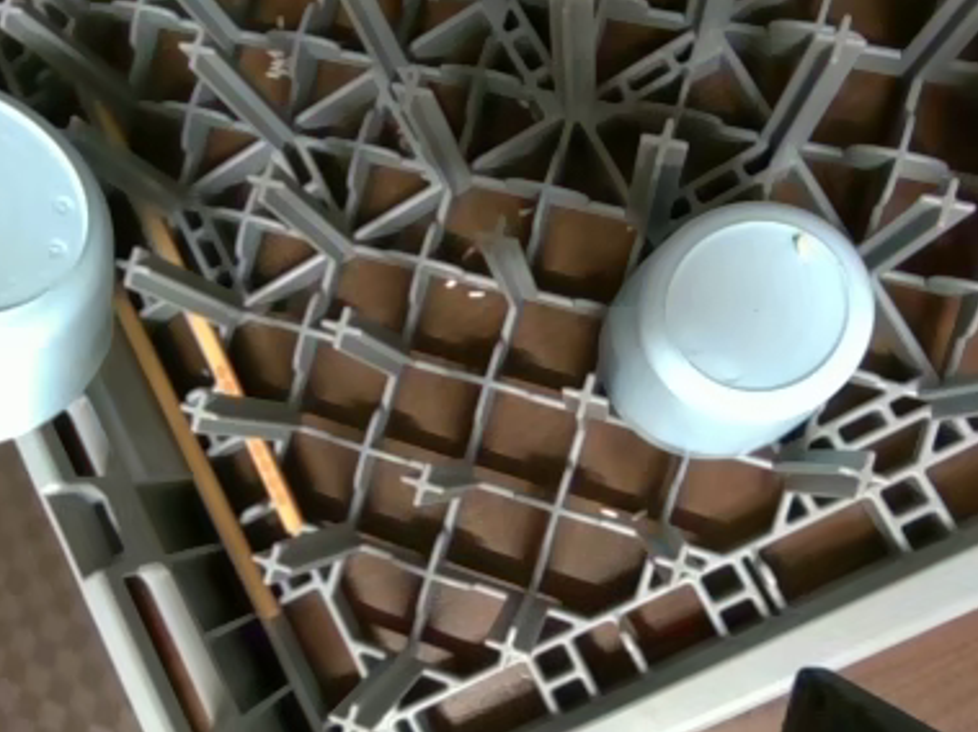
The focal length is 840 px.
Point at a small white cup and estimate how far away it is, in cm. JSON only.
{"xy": [741, 315], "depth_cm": 21.0}
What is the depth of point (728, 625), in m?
0.300
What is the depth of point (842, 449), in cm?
27.8
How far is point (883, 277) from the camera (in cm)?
28.5
